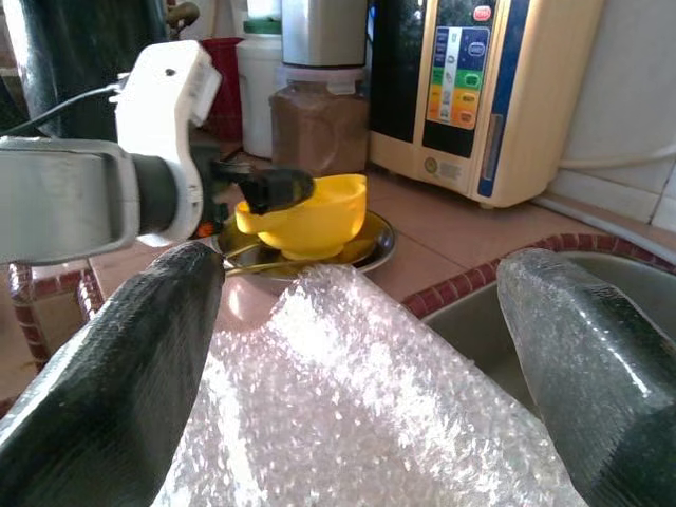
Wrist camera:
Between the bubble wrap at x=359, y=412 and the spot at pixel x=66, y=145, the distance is 19.2 centimetres.
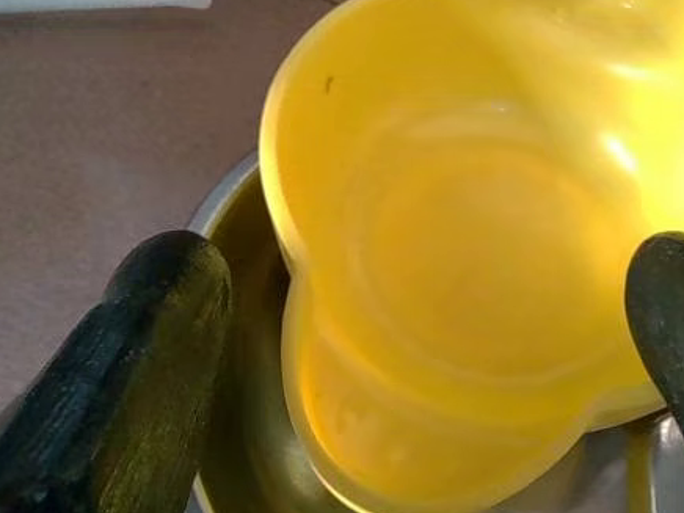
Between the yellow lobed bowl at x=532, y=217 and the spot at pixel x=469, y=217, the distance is 1.8 centimetres.
